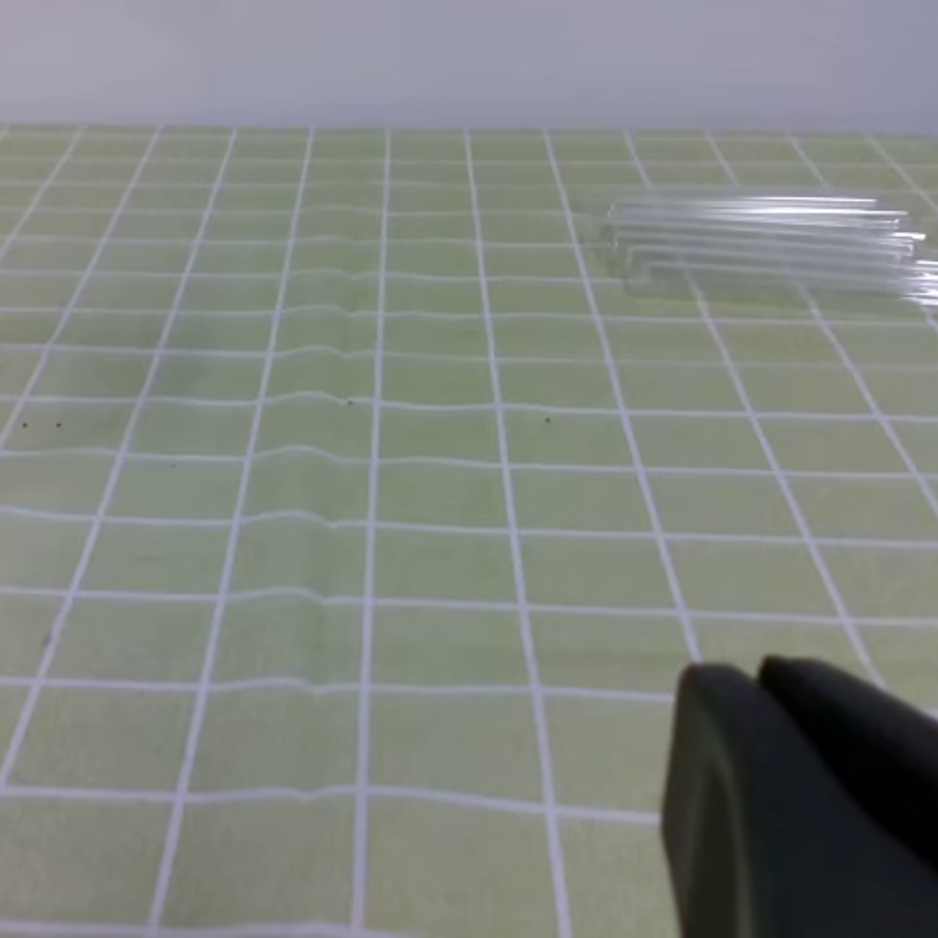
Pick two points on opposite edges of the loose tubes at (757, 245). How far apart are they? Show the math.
Actual size ≈ 15.3 cm
Endpoints: (598, 240), (922, 252)
Size in the image = √((922 − 598)² + (252 − 240)²) = 324 px
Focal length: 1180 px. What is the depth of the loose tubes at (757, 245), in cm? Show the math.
Depth = focal length × actual size / size in the image = 1180 × 15.3 / 324 = 55.7 cm
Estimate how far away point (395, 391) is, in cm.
46.6
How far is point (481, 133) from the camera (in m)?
0.73
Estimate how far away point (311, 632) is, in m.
0.35
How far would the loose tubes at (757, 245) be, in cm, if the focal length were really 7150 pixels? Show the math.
Depth = focal length × actual size / size in the image = 7150 × 15.3 / 324 = 337.6 cm
